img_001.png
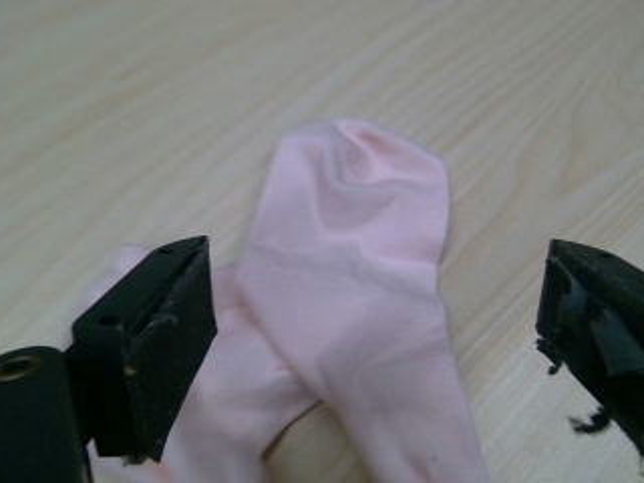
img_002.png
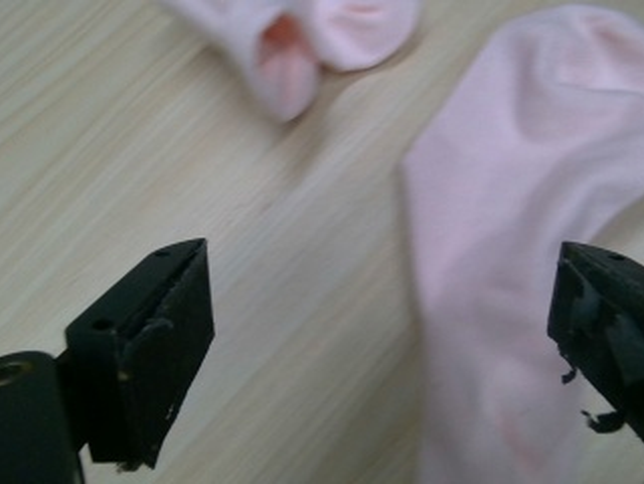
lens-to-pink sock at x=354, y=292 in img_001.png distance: 0.18 m
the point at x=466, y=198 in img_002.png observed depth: 0.15 m
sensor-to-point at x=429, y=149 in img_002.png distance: 0.16 m
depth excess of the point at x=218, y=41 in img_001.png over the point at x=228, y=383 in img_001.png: 0.08 m
